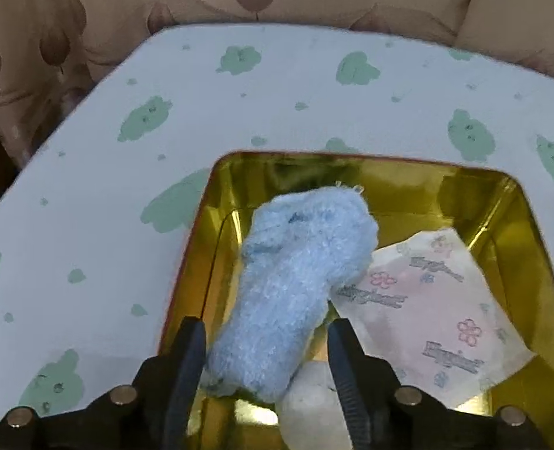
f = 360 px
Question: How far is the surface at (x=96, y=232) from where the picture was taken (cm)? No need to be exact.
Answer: 22 centimeters.

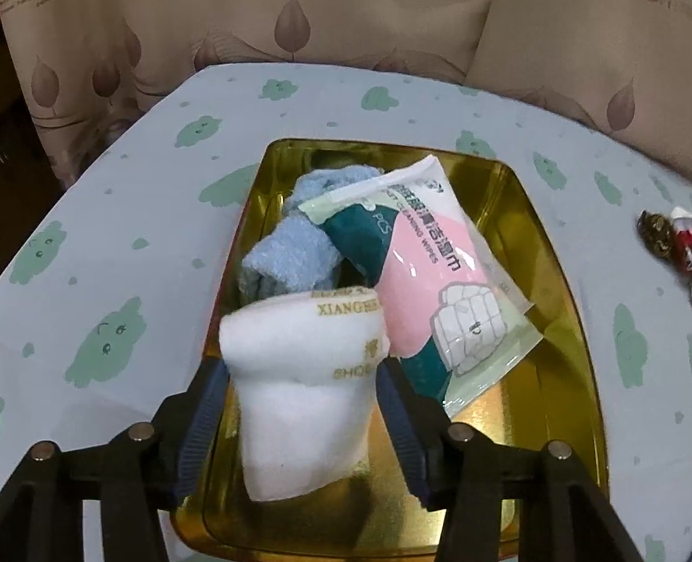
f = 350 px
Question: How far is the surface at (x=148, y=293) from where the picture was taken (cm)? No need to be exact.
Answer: 20 centimeters.

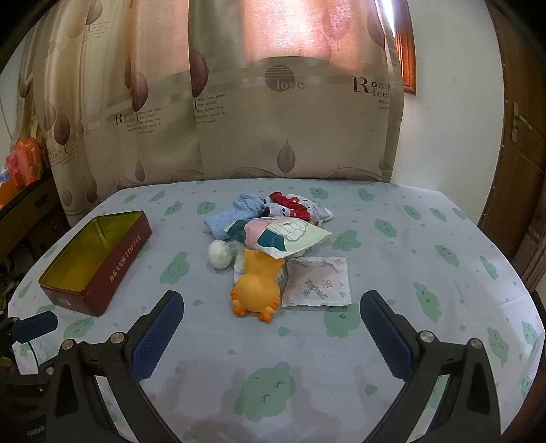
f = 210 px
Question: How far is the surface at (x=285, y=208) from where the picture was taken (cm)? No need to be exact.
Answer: 30 centimeters.

